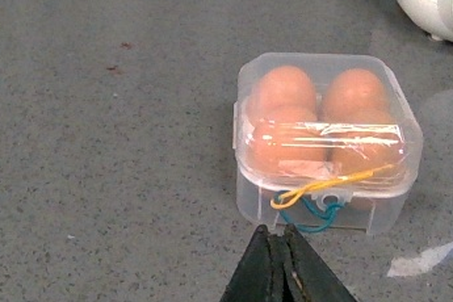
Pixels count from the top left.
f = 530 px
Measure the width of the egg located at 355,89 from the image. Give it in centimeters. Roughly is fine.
I'd put it at 4 cm.
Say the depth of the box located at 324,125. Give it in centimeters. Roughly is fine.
I'd say 28 cm.
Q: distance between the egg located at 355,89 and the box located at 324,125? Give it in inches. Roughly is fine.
About 2 in.
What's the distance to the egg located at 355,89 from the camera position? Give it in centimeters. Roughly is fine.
32 cm.
